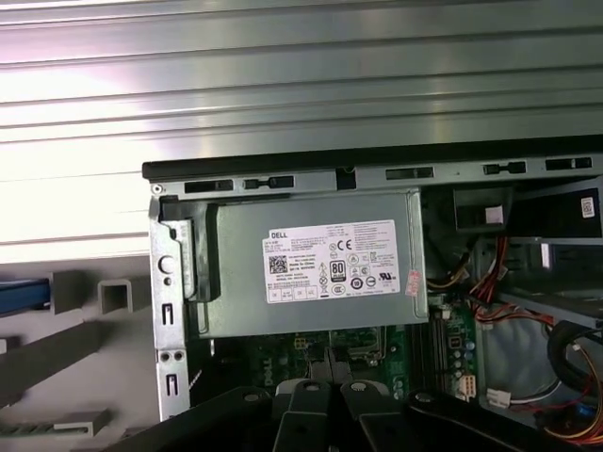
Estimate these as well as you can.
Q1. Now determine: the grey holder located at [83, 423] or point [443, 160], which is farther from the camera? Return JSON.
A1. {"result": "grey holder located at [83, 423]"}

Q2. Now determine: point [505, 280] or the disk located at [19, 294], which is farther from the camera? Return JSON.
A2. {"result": "point [505, 280]"}

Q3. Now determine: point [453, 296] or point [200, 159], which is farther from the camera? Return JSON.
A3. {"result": "point [453, 296]"}

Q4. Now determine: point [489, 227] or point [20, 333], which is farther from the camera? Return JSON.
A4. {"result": "point [20, 333]"}

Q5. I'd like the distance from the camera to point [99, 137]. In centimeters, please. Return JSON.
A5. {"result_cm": 37}

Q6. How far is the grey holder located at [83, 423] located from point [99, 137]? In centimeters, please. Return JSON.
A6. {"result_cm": 27}

